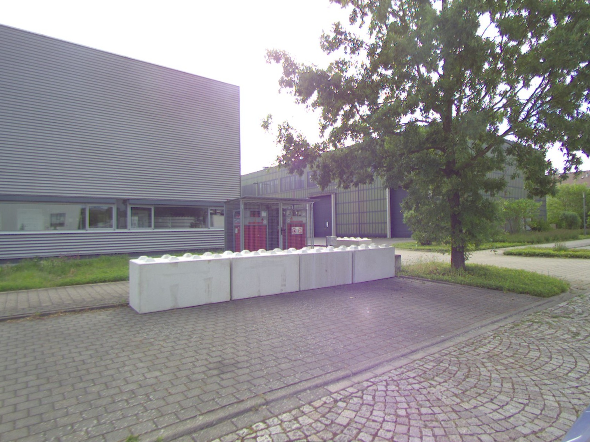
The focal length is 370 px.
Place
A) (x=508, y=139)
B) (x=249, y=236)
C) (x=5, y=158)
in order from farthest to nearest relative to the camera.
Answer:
(x=5, y=158) > (x=249, y=236) > (x=508, y=139)

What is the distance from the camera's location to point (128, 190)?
53.6 feet

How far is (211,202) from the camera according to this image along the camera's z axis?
18.5 metres

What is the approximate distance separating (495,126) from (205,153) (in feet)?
42.7

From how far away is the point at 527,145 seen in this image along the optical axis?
8304mm

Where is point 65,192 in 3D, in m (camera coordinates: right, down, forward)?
(-9.08, -1.11, 14.97)

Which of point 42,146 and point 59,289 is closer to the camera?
point 59,289

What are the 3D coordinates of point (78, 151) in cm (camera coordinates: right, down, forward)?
(-874, -273, 1526)

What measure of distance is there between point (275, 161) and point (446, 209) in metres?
4.84

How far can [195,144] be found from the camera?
1814cm

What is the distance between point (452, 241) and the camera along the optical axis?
9.91 m

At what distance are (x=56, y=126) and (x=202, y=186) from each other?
6261 mm

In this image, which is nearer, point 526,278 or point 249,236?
point 526,278

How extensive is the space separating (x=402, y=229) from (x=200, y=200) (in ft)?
75.8

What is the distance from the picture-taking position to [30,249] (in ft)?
46.9

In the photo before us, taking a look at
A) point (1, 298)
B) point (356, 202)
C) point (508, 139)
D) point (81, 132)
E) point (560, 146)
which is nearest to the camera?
point (1, 298)

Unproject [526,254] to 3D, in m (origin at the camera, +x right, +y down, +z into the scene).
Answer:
(10.32, 1.44, 15.87)

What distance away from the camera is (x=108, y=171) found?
15898 millimetres

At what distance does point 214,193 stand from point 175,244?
3097mm

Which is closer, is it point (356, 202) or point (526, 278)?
point (526, 278)

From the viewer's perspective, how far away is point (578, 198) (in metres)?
51.3

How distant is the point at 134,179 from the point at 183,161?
2.40 m

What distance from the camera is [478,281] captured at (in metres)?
8.16
